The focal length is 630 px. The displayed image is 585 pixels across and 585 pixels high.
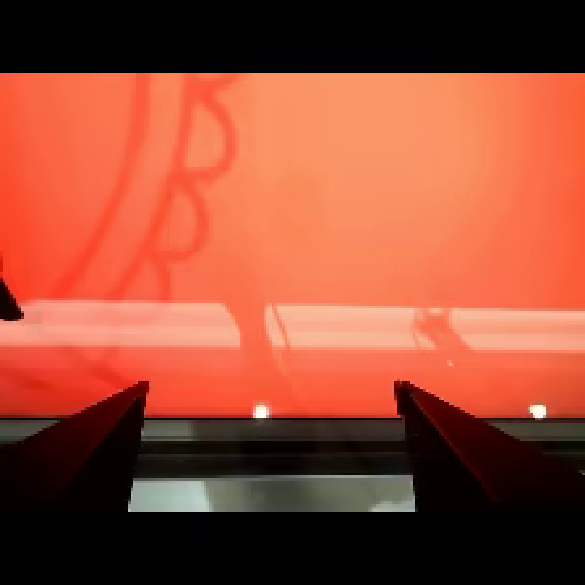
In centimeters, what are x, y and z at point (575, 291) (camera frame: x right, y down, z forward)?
(14.3, -0.5, 29.5)

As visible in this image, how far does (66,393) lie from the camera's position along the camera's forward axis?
309mm

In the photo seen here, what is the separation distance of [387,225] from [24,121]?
6.32 inches

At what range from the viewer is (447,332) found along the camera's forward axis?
0.302m

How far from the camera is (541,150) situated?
27.0 centimetres

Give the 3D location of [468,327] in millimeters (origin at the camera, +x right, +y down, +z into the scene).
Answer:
(94, 12, 301)

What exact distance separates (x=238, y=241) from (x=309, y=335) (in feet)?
0.189

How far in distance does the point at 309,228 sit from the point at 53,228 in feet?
0.372

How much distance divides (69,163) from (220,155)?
0.065m

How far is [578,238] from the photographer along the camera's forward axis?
0.285m

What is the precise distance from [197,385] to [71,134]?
0.427 ft

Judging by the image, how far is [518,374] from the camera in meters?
0.313

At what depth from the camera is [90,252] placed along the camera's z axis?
0.283m

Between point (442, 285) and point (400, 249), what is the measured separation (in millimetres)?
28

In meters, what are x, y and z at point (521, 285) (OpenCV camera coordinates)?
(0.116, -0.008, 0.293)

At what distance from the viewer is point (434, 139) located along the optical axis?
26.6 cm

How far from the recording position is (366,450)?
327 millimetres

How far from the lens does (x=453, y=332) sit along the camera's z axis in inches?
11.88
